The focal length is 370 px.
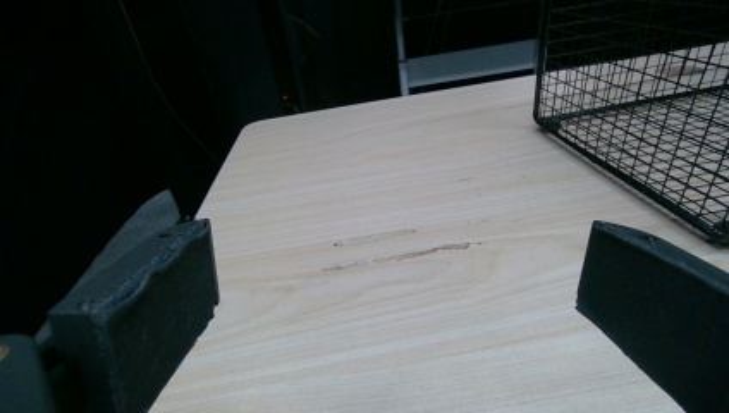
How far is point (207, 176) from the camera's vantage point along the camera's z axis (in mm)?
1679

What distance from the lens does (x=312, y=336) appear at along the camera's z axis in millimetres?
201

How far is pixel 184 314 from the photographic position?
7.6 centimetres

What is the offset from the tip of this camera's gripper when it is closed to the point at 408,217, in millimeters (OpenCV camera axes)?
(23, 1, 169)

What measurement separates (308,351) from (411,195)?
0.159 meters

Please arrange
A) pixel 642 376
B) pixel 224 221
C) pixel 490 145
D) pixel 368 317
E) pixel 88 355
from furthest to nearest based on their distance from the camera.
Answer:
pixel 490 145
pixel 224 221
pixel 368 317
pixel 642 376
pixel 88 355

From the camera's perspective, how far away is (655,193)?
251 millimetres

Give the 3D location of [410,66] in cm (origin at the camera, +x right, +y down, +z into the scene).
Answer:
(24.8, -77.0, 204.1)

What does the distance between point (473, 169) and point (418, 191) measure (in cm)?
5.8

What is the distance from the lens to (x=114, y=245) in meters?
1.531

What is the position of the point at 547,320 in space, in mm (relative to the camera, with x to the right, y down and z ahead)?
(92, 57, 186)

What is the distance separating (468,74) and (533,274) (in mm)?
1951

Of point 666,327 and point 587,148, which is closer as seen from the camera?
point 666,327

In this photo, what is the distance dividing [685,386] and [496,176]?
26.3 centimetres

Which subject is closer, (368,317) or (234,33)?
(368,317)

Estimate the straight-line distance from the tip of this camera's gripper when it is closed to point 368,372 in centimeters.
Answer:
9.6

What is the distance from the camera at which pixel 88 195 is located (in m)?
1.408

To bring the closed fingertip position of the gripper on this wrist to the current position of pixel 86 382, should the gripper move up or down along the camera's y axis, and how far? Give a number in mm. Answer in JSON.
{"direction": "down", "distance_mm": 18}

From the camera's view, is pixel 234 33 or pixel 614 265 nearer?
pixel 614 265

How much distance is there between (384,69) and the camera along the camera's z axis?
7.143 feet

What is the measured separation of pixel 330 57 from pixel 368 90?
0.992ft

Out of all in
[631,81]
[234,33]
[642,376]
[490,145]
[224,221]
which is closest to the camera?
[642,376]

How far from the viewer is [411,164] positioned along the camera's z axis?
0.357 m

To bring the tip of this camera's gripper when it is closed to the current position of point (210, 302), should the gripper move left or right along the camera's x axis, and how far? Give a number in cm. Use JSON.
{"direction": "left", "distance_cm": 4.6}

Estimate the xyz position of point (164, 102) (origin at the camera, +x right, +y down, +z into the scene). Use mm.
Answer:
(-789, -411, 1460)

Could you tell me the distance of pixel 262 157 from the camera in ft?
1.414

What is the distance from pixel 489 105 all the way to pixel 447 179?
0.187 meters
